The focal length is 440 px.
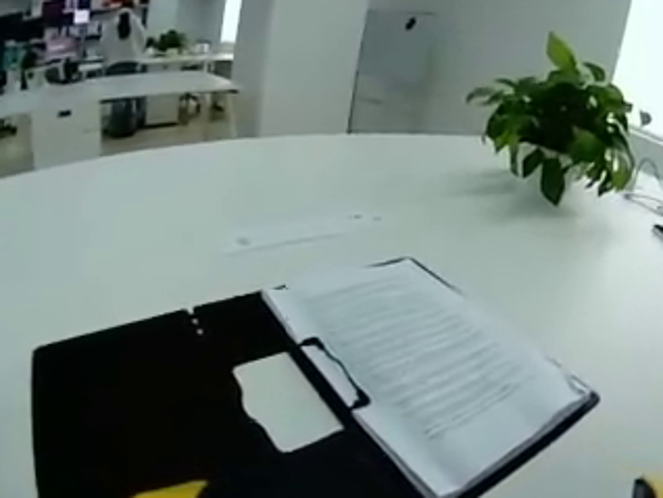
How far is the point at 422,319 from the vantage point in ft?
1.508

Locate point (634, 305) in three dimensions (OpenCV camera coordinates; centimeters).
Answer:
(45.0, 7.9, 54.1)

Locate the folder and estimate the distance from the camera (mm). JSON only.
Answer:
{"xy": [192, 436], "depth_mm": 313}

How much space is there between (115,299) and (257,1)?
9.250 ft

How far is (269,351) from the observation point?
0.413 m

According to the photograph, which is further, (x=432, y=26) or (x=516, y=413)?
(x=432, y=26)

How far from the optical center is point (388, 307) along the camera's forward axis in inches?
18.68

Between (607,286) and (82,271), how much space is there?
762 mm

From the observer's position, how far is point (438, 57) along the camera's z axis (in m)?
3.064

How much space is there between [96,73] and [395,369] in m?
4.684

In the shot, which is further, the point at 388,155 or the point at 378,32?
the point at 378,32

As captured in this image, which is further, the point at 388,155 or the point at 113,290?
the point at 388,155

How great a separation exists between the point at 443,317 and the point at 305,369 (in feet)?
0.552

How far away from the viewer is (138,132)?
4.376 metres

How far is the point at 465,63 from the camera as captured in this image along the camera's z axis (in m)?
2.871

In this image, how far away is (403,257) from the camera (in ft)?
2.001

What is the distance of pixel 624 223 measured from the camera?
0.889 m

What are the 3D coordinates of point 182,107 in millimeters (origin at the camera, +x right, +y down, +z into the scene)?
(-1796, -1651, 4780)
